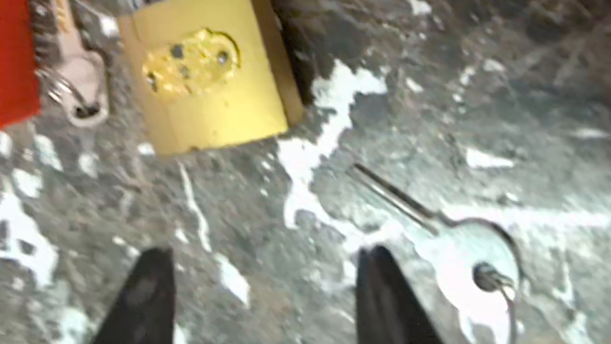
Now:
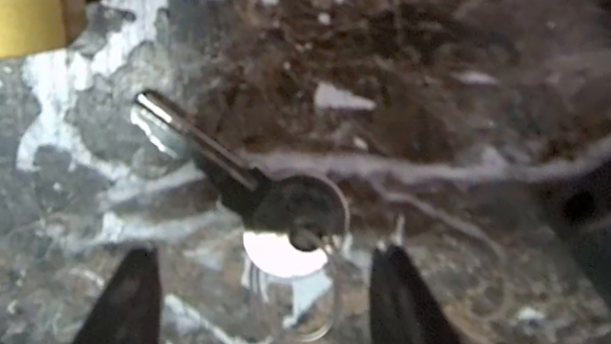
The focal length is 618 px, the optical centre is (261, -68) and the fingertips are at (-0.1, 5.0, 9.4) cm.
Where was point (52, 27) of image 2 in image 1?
[277, 115]
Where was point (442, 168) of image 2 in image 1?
[586, 216]
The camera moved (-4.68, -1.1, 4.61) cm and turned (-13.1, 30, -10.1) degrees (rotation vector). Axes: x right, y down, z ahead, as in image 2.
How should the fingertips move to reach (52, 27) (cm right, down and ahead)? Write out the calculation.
Match in image 1: (277, 115)
Lens distortion: small
Corrected for the turn = (277, 115) rotated by (13.1, -30, 10.1) degrees = (-92, -50)
Parallax in x = -92 - 52 = -144 px
Pixels from centre = -92 - 261 = -353 px
Depth = (focal length × move right - pixels from centre × move ahead) / parallax = (618 × (-4.68) - (-353) × 4.61) / (-144) = (-2892.24 - (-1627.33)) / (-144) = -1264.91 / (-144) = 8.8 cm
Right of the camera = (x - centre x) × depth / focal length = (52 - 261) × 8.8 / 618 = -3.0 cm
Down from the camera = (y - centre y) × depth / focal length = (27 - (-68)) × 8.8 / 618 = 1.4 cm
From the fingertips = (right, down, depth) - fingertips = (-3.0, 1.4, 8.8) - (-0.1, 5.0, 9.4) = (-2.9, -3.6, -0.6) cm
Would closing now pinch that exact spot? no
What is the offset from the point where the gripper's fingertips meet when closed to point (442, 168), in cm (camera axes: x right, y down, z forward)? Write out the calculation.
Match in image 1: (586, 216)
Lens distortion: small
Corrected for the turn = (586, 216) rotated by (13.1, -30, 10.1) degrees = (194, 55)
Parallax in x = 194 - 442 = -248 px
Pixels from centre = 194 - 261 = -67 px
Depth = (focal length × move right - pixels from centre × move ahead) / parallax = (618 × (-4.68) - (-67) × 4.61) / (-248) = (-2892.24 - (-308.87)) / (-248) = -2583.37 / (-248) = 10.4 cm
Right of the camera ≈ 3.0 cm
Down from the camera ≈ 3.7 cm
From the fingertips = (right, down, depth) - fingertips = (3.0, 3.7, 10.4) - (-0.1, 5.0, 9.4) = (3.1, -1.3, 1.0) cm
Would closing now pinch that exact spot? maybe
